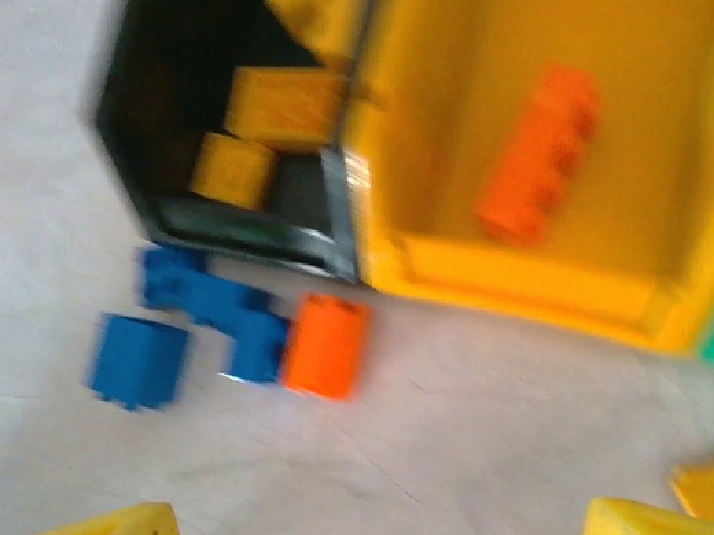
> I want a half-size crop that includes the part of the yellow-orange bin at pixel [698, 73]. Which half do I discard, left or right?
left
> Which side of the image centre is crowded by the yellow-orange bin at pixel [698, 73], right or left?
right
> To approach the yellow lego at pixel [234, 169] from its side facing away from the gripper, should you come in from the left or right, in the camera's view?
left
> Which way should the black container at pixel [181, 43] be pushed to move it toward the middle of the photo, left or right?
right
